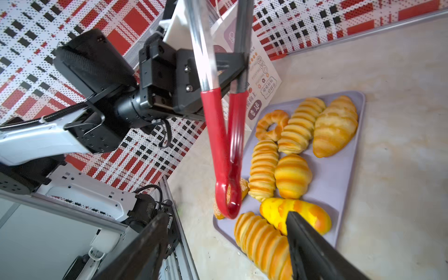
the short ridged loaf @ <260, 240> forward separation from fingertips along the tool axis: 9.8 cm
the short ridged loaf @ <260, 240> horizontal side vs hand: right
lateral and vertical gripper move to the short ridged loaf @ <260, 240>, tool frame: 5.7 cm right; 17.4 cm down
